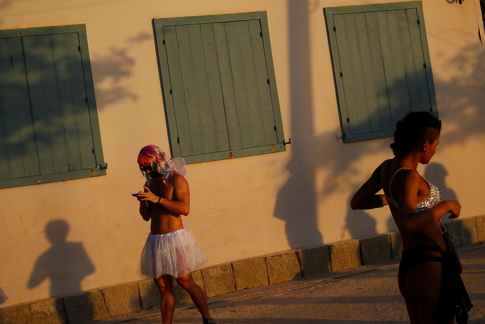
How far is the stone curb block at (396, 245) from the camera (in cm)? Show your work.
Edge pixels: (394, 232), (398, 258)
True size ≈ 35.2 cm
Size in the image = sqrt((398 - 394)^2 + (258 - 232)^2) = 26 px
Focal length ≈ 520 px
Distance = focal length * true size / size in the image = 520 * 35.2 / 26 = 704.0 cm
